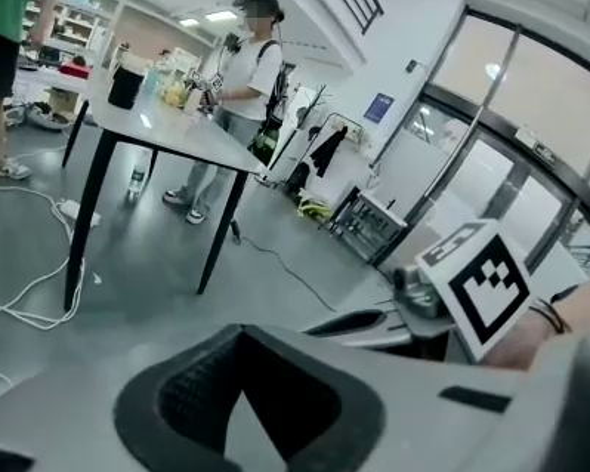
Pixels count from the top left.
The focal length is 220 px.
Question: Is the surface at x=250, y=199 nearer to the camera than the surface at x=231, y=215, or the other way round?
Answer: The surface at x=231, y=215.

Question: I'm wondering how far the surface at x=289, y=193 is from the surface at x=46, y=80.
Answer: 12.2 feet.

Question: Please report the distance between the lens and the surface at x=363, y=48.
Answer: 9.8 feet.

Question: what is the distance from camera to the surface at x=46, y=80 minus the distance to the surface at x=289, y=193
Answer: -9.3 feet.

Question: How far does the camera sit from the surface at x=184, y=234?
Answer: 4.6 feet.

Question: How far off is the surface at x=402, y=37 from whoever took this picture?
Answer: 9.2 feet.

